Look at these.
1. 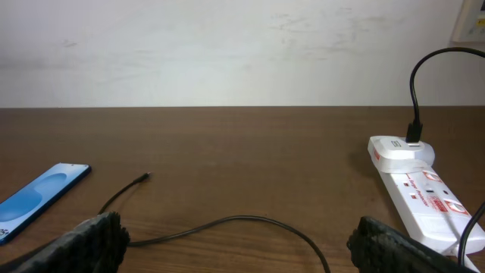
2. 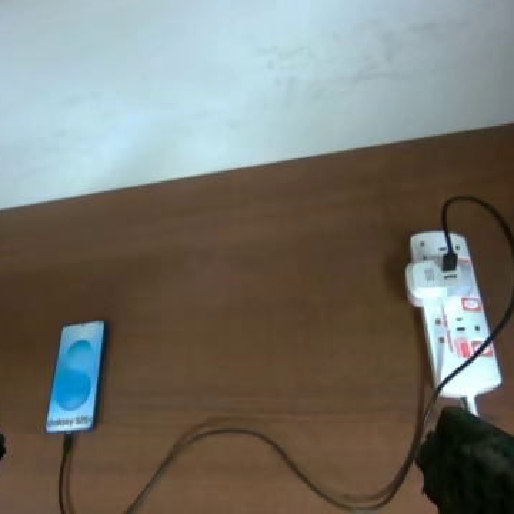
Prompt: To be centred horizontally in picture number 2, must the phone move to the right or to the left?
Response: right

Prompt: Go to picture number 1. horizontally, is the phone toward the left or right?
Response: left

